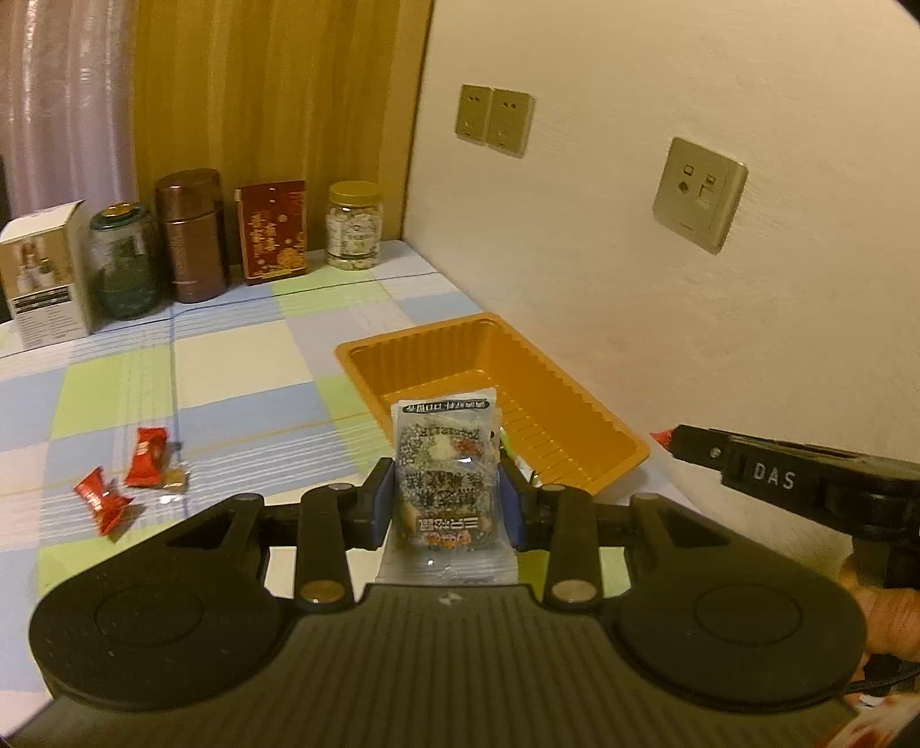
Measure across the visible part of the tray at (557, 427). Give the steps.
True size ≈ 30.3 cm
Opposite edges: (336, 349), (626, 427)
Size in pixels = √((626 − 336)² + (427 − 349)²) = 300 px
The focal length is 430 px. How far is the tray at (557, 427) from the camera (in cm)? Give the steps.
Distance from the camera = focal length × true size ÷ size in pixels = 430 × 30.3 ÷ 300 = 43.4 cm
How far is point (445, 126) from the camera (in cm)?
64.2
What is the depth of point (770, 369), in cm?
30.9
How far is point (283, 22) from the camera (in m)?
0.475
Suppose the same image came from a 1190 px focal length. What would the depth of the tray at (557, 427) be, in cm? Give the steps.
Distance from the camera = focal length × true size ÷ size in pixels = 1190 × 30.3 ÷ 300 = 120.2 cm
